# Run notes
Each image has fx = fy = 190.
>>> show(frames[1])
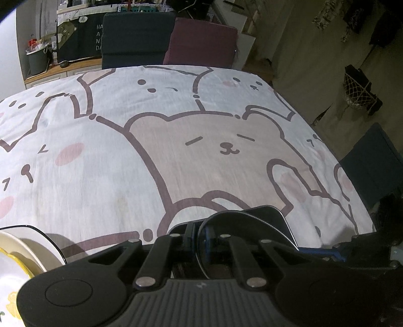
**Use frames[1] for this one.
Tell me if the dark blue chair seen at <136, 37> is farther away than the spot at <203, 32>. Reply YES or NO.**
NO

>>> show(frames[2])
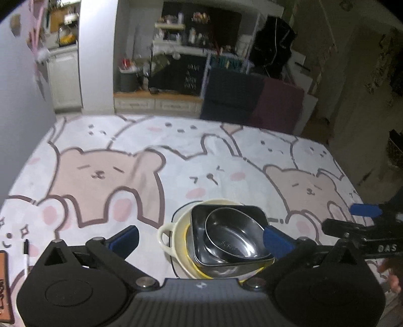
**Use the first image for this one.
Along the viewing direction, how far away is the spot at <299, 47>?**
186.9 centimetres

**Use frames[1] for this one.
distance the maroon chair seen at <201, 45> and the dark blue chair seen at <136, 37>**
100.7 centimetres

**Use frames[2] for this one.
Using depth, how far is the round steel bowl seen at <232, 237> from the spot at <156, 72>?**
212.6 centimetres

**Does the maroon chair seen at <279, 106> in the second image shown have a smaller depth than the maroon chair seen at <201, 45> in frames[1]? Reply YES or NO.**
NO

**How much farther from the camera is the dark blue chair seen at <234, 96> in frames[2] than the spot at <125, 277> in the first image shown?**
113.9 centimetres

